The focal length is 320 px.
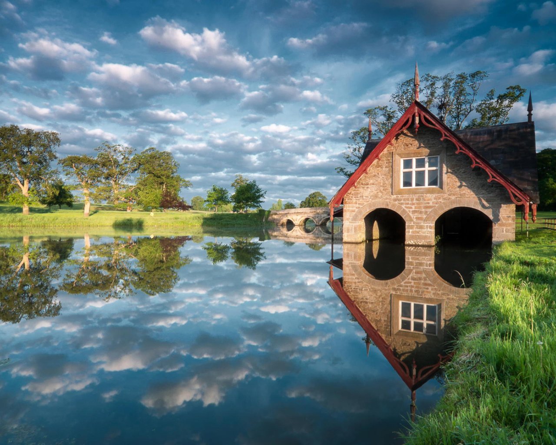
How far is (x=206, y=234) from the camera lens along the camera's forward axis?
30828 millimetres

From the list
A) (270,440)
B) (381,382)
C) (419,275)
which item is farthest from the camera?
(419,275)

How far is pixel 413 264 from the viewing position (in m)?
10.7

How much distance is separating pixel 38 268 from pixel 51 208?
63.7 meters

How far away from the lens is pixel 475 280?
722 cm

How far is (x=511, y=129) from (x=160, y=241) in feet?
71.6

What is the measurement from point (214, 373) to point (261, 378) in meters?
0.54

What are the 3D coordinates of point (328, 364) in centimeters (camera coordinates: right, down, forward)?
(59, 167, 376)

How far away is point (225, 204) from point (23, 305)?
62.4m

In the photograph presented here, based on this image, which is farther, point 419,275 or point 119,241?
point 119,241

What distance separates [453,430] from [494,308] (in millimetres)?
2866

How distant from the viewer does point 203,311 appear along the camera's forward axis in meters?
5.93

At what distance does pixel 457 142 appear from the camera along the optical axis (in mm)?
14156

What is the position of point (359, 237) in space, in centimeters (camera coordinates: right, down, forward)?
(458, 85, 1811)

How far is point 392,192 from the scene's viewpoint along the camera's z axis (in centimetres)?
1639

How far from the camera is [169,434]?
2.57 metres

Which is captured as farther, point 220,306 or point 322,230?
point 322,230

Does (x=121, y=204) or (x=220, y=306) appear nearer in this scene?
(x=220, y=306)

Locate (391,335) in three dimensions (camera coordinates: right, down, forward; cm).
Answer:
(159, 158, 449)

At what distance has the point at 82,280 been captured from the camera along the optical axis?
8.52m

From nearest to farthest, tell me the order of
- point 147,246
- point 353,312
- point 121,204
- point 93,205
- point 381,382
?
point 381,382 < point 353,312 < point 147,246 < point 121,204 < point 93,205

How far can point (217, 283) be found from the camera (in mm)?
8320

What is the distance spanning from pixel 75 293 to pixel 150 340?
373cm
